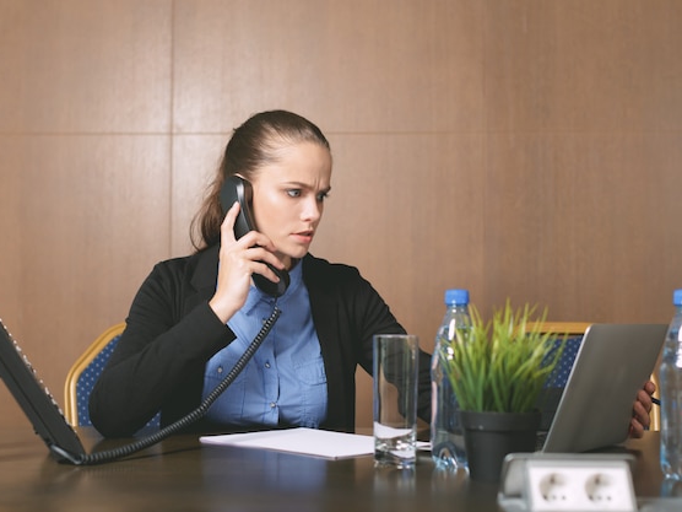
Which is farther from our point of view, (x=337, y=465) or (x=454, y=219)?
(x=454, y=219)

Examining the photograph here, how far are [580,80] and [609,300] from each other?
0.76m

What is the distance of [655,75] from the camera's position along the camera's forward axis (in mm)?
3210

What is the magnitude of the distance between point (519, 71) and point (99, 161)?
149cm

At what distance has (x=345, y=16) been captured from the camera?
3.25 meters

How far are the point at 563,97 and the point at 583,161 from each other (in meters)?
0.23

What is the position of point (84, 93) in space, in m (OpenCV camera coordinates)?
(-0.90, -0.57, 3.25)

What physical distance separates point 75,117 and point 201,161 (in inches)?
18.3

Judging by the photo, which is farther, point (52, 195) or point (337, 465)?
point (52, 195)

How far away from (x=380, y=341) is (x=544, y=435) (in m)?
0.42

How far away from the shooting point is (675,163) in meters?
3.21

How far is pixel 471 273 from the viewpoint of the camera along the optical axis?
3.22 metres

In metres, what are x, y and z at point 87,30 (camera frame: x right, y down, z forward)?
(-0.88, -0.79, 3.24)

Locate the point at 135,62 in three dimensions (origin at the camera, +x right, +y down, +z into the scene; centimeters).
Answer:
(-72, -68, 326)

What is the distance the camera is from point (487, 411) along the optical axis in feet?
3.77

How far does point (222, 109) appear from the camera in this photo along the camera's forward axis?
10.7 ft

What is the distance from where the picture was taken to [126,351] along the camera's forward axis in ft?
5.82

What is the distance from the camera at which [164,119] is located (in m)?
3.27

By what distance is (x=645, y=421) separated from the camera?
1539 millimetres

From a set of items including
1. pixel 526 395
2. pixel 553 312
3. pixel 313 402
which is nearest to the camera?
pixel 526 395

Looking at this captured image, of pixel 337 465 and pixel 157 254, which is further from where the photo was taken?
pixel 157 254

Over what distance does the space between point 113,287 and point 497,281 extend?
1328mm

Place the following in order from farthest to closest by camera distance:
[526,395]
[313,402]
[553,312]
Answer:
[553,312]
[313,402]
[526,395]
